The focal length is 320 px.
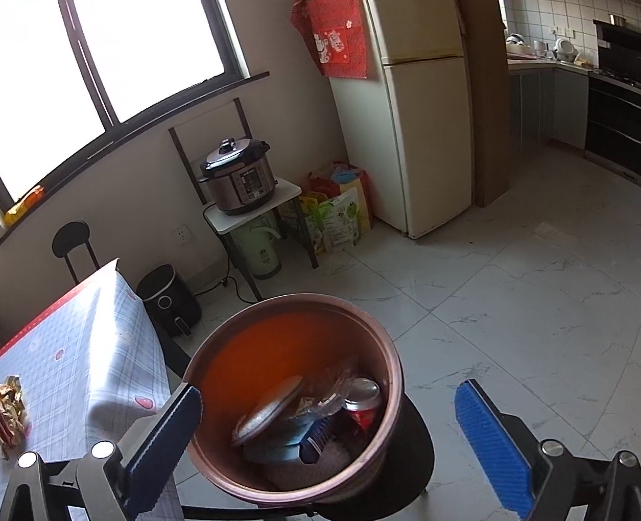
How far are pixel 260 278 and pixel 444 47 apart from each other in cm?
140.8

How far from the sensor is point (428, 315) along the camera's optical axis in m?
1.170

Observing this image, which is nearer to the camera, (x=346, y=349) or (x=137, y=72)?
(x=346, y=349)

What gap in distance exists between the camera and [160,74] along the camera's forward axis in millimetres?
1212

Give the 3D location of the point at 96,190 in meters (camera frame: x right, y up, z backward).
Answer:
(-1.021, 0.349, -1.155)

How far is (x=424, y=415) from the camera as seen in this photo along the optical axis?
871 millimetres

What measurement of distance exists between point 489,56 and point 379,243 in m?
1.156

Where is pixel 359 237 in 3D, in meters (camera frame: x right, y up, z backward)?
(0.202, 0.123, -1.643)

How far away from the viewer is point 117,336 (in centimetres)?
39.4

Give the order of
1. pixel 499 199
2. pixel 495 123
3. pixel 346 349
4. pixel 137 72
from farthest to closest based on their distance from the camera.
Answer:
1. pixel 499 199
2. pixel 495 123
3. pixel 137 72
4. pixel 346 349

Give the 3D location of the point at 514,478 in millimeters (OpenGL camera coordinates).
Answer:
(53, -57, -58)

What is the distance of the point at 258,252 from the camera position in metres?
1.486

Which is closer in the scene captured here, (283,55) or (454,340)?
(454,340)

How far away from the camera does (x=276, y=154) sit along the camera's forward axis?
5.170 feet

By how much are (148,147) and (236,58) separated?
62.8cm

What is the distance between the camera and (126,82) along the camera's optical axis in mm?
1125

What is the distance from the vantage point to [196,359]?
0.362 metres

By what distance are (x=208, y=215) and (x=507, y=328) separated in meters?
1.333

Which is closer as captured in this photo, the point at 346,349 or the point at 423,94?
the point at 346,349

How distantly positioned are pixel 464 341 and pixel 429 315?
0.601ft

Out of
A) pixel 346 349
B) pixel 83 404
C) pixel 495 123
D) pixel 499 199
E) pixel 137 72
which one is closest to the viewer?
pixel 83 404

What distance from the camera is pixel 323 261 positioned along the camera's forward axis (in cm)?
157.3

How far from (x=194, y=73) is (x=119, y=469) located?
67.74 inches
